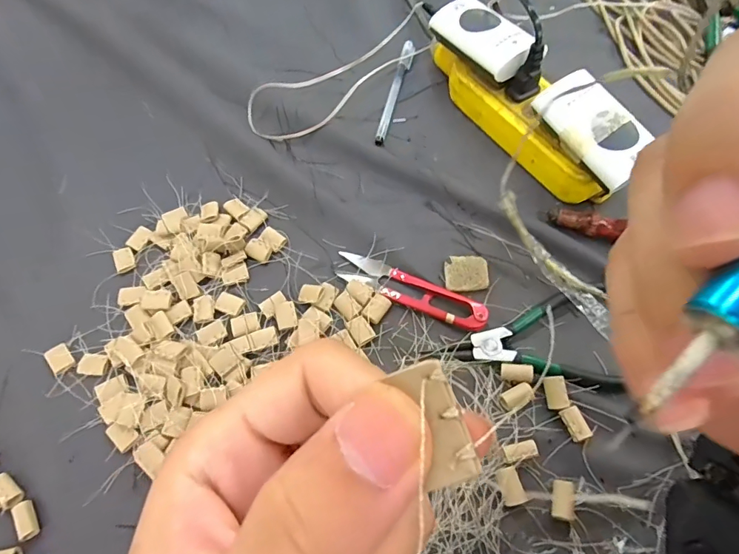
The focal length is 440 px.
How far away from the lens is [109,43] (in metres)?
0.460

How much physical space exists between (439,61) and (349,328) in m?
0.280

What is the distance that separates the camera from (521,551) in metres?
0.249

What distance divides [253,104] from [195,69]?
86 millimetres

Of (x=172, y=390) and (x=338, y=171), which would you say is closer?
(x=172, y=390)

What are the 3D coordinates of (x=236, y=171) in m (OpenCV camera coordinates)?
(-0.118, -0.093, 0.391)

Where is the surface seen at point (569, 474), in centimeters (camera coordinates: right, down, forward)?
(12.2, 12.0, 27.0)

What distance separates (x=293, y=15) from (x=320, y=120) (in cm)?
16.7

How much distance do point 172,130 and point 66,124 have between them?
100 millimetres

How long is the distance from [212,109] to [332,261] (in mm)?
204

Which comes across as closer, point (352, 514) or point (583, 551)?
point (352, 514)

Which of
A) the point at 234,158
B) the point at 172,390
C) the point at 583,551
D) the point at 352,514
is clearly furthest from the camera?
the point at 234,158

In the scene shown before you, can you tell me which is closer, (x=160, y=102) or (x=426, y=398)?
(x=426, y=398)

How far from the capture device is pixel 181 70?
44.1 centimetres

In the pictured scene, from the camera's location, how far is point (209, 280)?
33.7cm

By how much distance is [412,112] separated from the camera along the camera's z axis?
417 mm

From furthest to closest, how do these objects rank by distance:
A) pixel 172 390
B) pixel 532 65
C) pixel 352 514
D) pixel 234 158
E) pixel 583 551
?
pixel 234 158, pixel 532 65, pixel 172 390, pixel 583 551, pixel 352 514

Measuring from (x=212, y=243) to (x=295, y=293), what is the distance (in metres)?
0.075

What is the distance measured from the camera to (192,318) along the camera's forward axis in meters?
0.323

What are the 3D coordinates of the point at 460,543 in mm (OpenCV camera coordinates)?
(52, 151, 251)

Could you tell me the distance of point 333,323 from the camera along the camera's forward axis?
1.036 feet

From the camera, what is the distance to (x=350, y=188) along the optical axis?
37.6 cm

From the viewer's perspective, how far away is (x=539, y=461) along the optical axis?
10.72 inches
